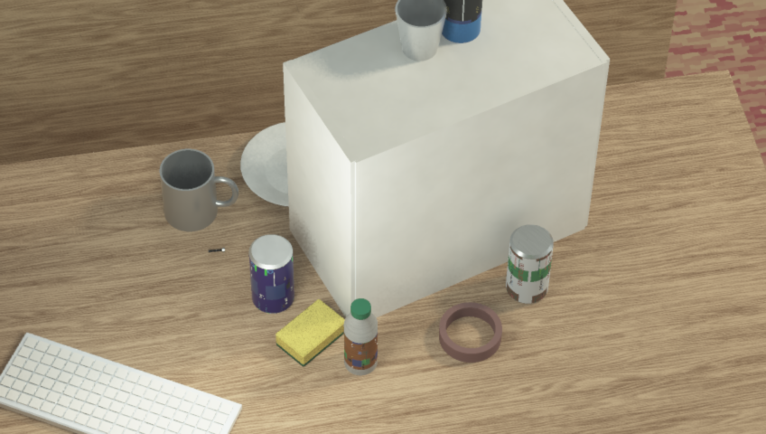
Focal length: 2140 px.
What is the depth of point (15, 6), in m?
3.640
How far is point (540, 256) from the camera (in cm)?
322.4
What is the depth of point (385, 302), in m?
3.279
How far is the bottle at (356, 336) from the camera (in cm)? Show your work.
Actual size ≈ 4.8 cm
Opposite edges: (344, 336), (377, 336)
Apparent size = 377 − 344 = 33 px
Distance from the camera = focal length × actual size ÷ apparent size = 2140 × 4.8 ÷ 33 = 311.3 cm
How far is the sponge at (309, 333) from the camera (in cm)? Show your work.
Actual size ≈ 9.9 cm
Opposite edges: (287, 352), (335, 312)
Apparent size = √((335 − 287)² + (352 − 312)²) = 62 px
Distance from the camera = focal length × actual size ÷ apparent size = 2140 × 9.9 ÷ 62 = 341.7 cm
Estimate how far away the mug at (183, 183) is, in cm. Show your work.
Actual size ≈ 12.3 cm
Opposite edges: (162, 162), (215, 217)
Apparent size = √((215 − 162)² + (217 − 162)²) = 76 px
Distance from the camera = focal length × actual size ÷ apparent size = 2140 × 12.3 ÷ 76 = 346.3 cm
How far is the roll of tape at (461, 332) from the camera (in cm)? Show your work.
Actual size ≈ 9.5 cm
Opposite edges: (439, 332), (501, 332)
Apparent size = 501 − 439 = 62 px
Distance from the camera = focal length × actual size ÷ apparent size = 2140 × 9.5 ÷ 62 = 327.9 cm
